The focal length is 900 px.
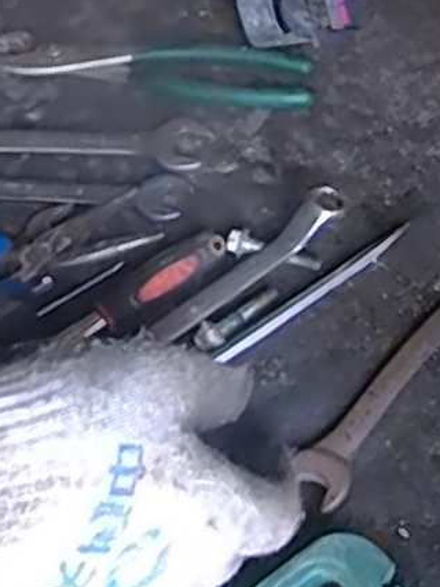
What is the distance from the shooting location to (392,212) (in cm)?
45.3

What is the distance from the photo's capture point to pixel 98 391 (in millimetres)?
264

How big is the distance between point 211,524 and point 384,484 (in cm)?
11.9

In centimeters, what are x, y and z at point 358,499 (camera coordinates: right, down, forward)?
(5.6, 8.3, 37.0)

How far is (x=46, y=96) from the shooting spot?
1.687 feet

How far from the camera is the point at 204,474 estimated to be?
0.280 m

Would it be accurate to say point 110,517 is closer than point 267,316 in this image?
Yes

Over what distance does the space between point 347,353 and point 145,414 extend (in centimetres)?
15.4

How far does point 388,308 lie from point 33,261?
0.542ft

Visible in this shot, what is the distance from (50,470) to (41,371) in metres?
0.030

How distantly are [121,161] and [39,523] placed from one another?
267 mm

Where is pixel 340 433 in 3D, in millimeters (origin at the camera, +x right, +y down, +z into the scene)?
(50, 58, 378)

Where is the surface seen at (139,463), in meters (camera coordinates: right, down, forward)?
(-0.023, 0.048, 0.264)

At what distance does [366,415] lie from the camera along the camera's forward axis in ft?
1.251

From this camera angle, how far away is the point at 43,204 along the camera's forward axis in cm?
46.2

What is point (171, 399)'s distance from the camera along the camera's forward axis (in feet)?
0.923

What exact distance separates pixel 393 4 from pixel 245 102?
127mm

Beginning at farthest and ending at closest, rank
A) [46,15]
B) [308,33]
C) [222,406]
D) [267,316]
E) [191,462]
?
[46,15]
[308,33]
[267,316]
[222,406]
[191,462]

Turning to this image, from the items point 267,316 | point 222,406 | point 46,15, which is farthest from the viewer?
point 46,15

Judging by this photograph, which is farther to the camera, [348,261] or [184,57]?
[184,57]

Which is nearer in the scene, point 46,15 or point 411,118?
point 411,118

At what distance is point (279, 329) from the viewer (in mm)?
414

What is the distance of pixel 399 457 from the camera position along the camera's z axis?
0.379 m
